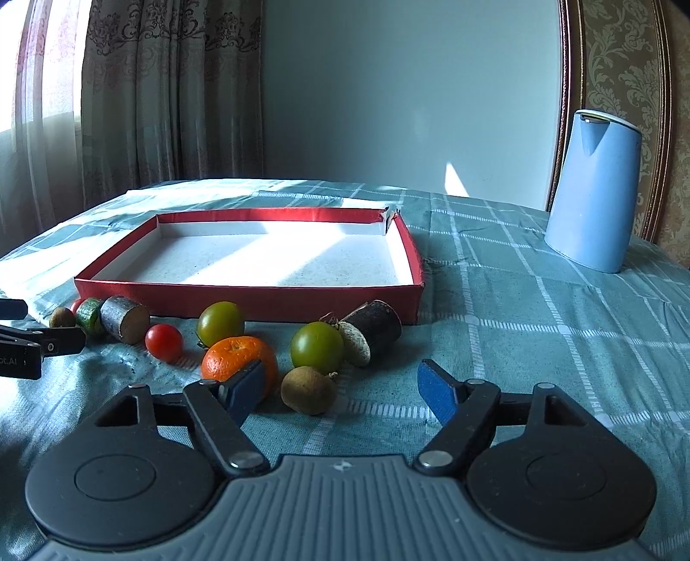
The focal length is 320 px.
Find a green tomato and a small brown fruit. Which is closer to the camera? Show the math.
Green tomato: at (221, 322), depth ≈ 20.5 cm
Small brown fruit: at (308, 389), depth ≈ 16.2 cm
Compare the depths: 16.2 < 20.5
Closer: small brown fruit
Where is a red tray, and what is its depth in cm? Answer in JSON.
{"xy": [250, 297], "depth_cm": 23.2}
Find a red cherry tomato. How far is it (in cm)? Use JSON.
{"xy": [164, 342], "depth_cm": 19.2}
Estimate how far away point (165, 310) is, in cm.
24.0
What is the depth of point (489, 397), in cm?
8.1
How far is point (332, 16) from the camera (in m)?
0.972
